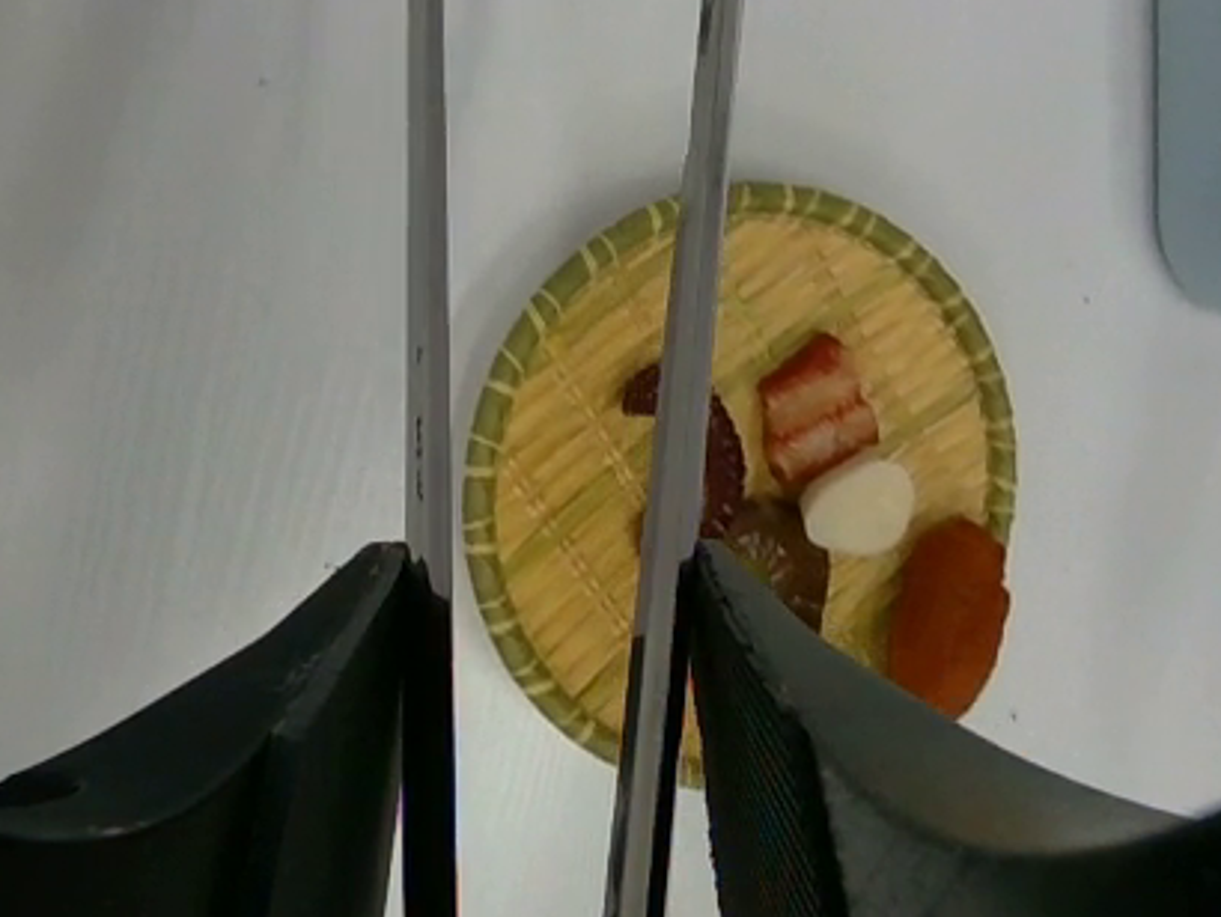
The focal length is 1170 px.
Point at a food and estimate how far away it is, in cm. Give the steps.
Position in the image: (954, 602)
Opposite edges: (897, 601), (1001, 629)
Span in the image = √((1001 - 897)² + (629 - 601)²) = 108 px
Actual span ≈ 3.1 cm
Depth = focal length × actual span / span in the image = 1170 × 3.1 / 108 = 33.6 cm
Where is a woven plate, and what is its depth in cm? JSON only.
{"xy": [814, 266], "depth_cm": 34.6}
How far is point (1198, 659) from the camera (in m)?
0.421
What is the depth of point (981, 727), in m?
0.394
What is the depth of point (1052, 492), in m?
0.396
